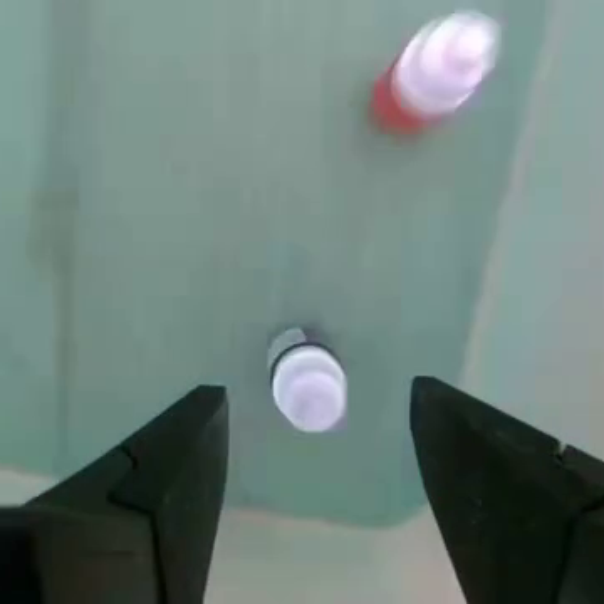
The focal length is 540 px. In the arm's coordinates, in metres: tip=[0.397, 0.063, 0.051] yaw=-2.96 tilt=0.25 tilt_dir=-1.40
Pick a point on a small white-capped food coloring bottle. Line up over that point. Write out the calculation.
Small white-capped food coloring bottle: at (307, 385)
Going straight down, the gripper lands at: (313, 375)
Offset right in the image ≈ -0.001 m
Offset up in the image ≈ -0.002 m
Image right, in the arm's axes = (cos(yaw), sin(yaw)) = (cos(-2.96), sin(-2.96)) = (-0.984, -0.181)
Image up, in the arm's axes = (-sin(yaw), cos(yaw)) = (0.181, -0.984)
Move = offset right × image right + offset up × image up = -0.001 × (-0.984, -0.181) + (-0.002) × (0.181, -0.984) = (0.001, 0.002) m
New position = tip + move = (0.397, 0.063) + (0.001, 0.002) = (0.398, 0.065) m
Length of the move = √(0.001² + 0.002²) = 0.002 m
Lined up already (within 0.02 m)? 0.002 < 0.02, so yes
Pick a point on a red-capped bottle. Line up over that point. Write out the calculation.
Red-capped bottle: at (432, 71)
Going straight down, the gripper lands at: (313, 375)
Offset right in the image ≈ 0.025 m
Offset up in the image ≈ 0.069 m
Image right, in the arm's axes = (cos(yaw), sin(yaw)) = (cos(-2.96), sin(-2.96)) = (-0.984, -0.181)
Image up, in the arm's axes = (-sin(yaw), cos(yaw)) = (0.181, -0.984)
Move = offset right × image right + offset up × image up = 0.025 × (-0.984, -0.181) + 0.069 × (0.181, -0.984) = (-0.012, -0.072) m
New position = tip + move = (0.397, 0.063) + (-0.012, -0.072) = (0.385, -0.009) m
Length of the move = √((-0.012)² + (-0.072)²) = 0.073 m
Lined up already (within 0.02 m)? 0.073 ≥ 0.02, so no
